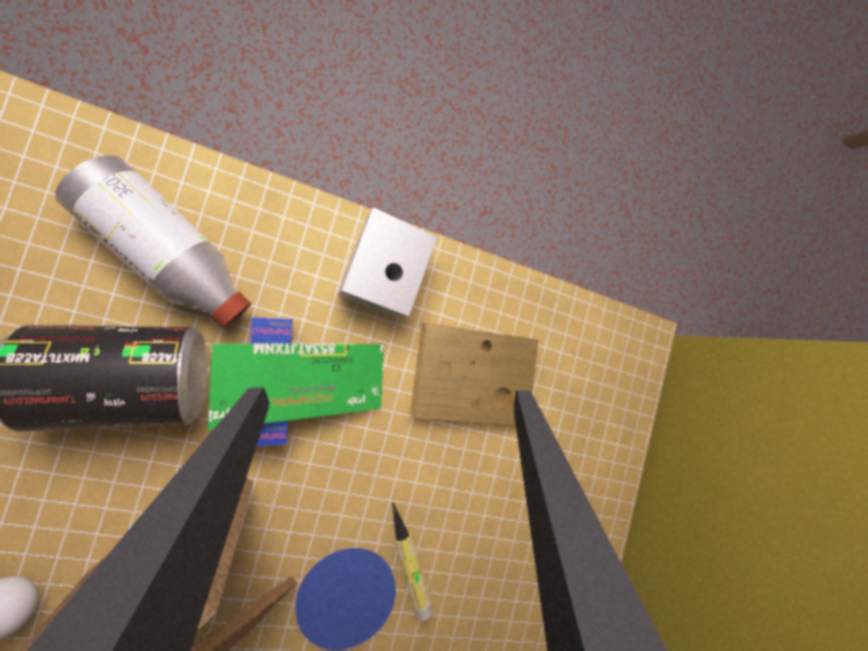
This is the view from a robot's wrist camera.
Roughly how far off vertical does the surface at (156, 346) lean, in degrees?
50 degrees
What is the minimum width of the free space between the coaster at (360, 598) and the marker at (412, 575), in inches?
0.4 inches
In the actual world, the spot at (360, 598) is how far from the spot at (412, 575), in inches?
2.1 inches
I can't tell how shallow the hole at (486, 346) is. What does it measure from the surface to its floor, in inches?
0.6 inches
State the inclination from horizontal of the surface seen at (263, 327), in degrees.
0 degrees
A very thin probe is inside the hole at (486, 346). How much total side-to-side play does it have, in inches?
0.5 inches
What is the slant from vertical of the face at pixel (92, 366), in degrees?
74 degrees
